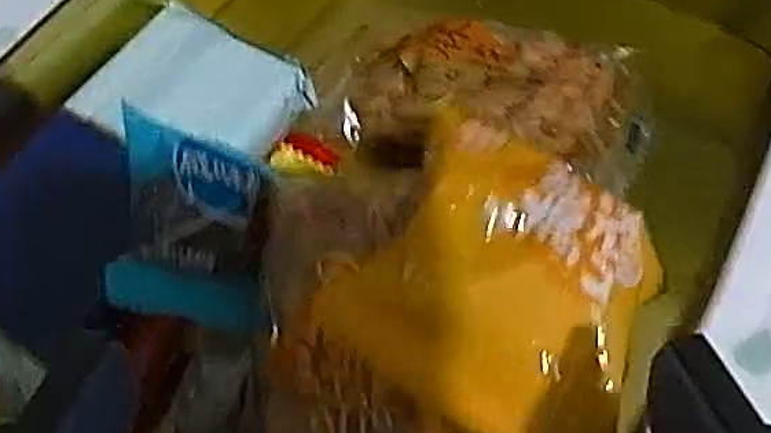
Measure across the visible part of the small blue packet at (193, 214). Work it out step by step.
Real span ≈ 3.9 cm
Edges: (182, 316), (202, 139)
Apparent span = √((202 - 182)² + (316 - 139)²) = 178 px
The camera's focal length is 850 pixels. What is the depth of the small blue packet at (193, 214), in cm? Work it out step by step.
Distance from the camera = focal length · real span / apparent span = 850 · 3.9 / 178 = 18.6 cm
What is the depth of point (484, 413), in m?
0.135
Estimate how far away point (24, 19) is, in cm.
29.0
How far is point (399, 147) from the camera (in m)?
0.219
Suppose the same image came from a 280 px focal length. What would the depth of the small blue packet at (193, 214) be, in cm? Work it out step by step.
Distance from the camera = focal length · real span / apparent span = 280 · 3.9 / 178 = 6.1 cm
